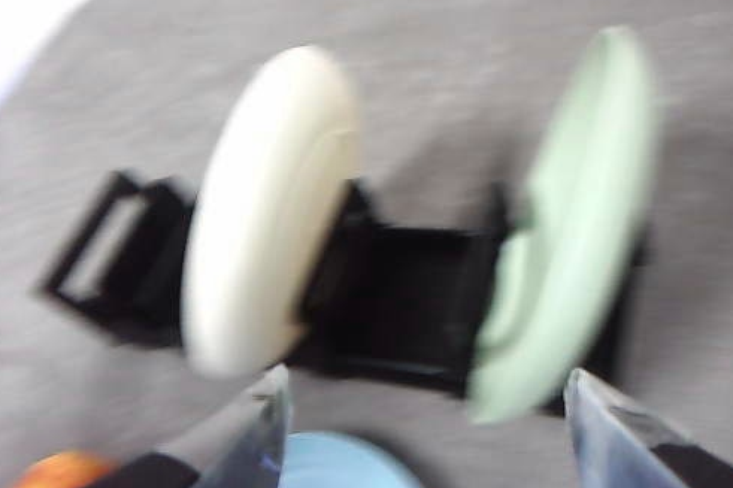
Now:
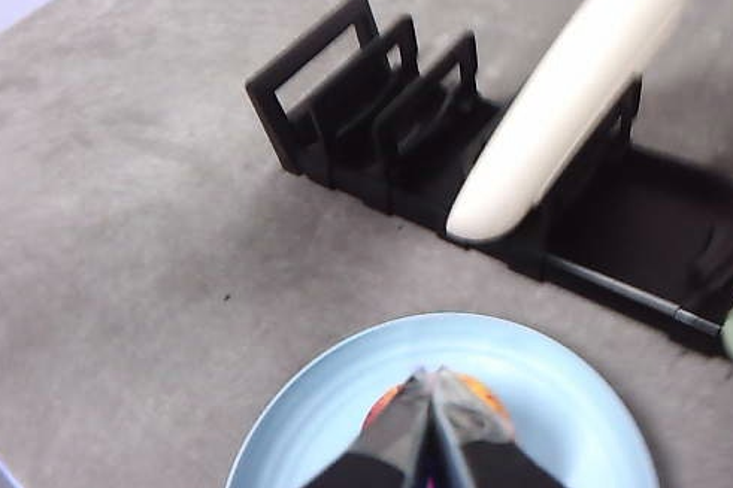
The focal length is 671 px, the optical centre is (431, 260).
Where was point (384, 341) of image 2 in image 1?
out of view
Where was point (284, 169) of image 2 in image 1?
[106, 345]
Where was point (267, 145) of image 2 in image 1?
[91, 326]
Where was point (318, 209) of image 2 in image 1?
[144, 374]
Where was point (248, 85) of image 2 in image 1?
[36, 295]
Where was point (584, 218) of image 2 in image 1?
[363, 307]
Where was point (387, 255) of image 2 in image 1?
[210, 399]
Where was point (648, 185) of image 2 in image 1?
[410, 258]
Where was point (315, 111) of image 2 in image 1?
[102, 296]
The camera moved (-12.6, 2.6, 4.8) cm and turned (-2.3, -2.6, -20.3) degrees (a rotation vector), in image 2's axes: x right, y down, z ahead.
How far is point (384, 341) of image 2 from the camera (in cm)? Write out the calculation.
In image 1: out of view, so can't triangulate
Depth: about 36.9 cm
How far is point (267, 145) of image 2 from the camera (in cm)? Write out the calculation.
In image 1: (91, 326)
Lens distortion: small
Corrected for the turn = (91, 326) rotated by (2.3, 2.6, 20.3) degrees = (131, 184)
Shift in x = 131 - 267 = -136 px
Pixels from centre = 131 - 431 = -300 px
Depth = (focal length * move right - pixels from centre * move ahead) / shift = (671 * (-12.6) - (-300) * 4.8) / (-136) = (-8454.6 - (-1440)) / (-136) = -7014.6 / (-136) = 51.6 cm
